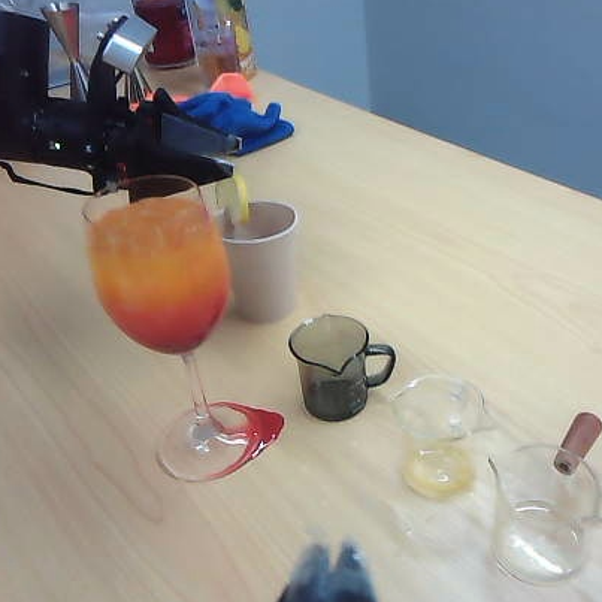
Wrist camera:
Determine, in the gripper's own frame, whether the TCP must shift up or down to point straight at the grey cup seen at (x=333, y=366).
down
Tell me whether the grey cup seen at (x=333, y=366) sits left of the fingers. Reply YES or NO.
YES
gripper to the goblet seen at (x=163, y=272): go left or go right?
left
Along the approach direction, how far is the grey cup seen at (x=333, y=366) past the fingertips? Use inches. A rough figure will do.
13
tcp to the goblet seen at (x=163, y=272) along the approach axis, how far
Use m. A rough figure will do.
0.27
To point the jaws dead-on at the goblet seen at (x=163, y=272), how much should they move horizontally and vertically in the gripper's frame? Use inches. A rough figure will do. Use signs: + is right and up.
-5, -4
